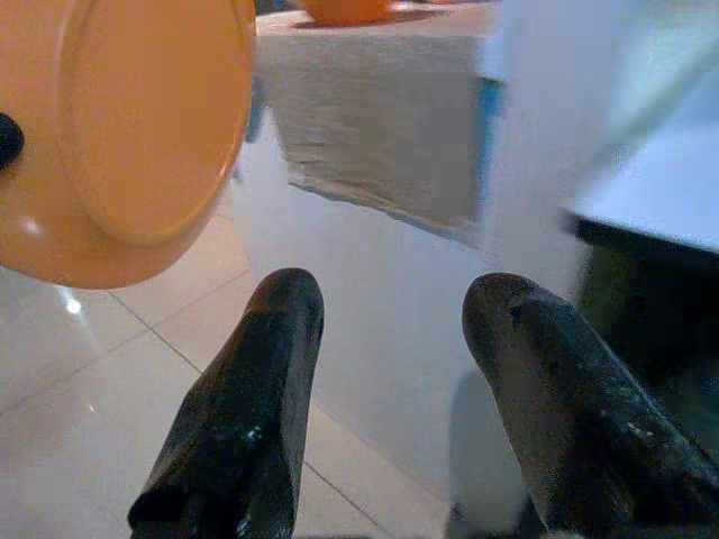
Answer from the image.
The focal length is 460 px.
deeper object, the surface at (515, 434) vs the surface at (351, 127): The surface at (351, 127).
the surface at (513, 125) rearward offset from the surface at (60, 67): 169mm.
larger camera distance the surface at (121, 166) or the surface at (37, 52): The surface at (121, 166).
the surface at (53, 271) depth value: 219mm.
the surface at (513, 125) distance from the surface at (351, 127): 198mm.
